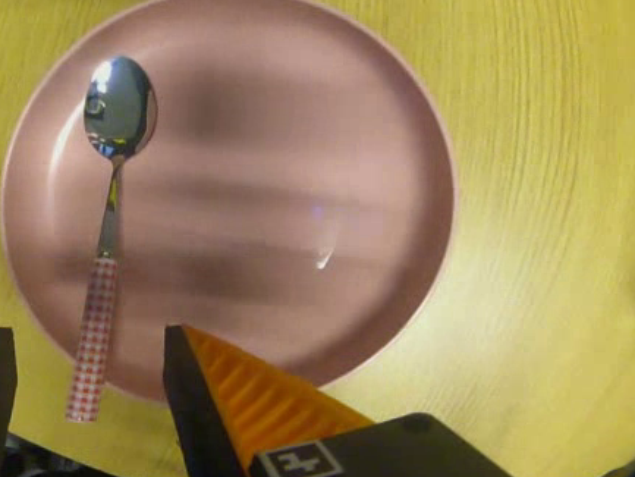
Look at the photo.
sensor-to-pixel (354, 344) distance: 21.9cm
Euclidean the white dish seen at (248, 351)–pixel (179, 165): not in view
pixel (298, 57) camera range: 22.0cm
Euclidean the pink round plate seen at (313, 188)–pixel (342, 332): 7.8cm
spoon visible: yes
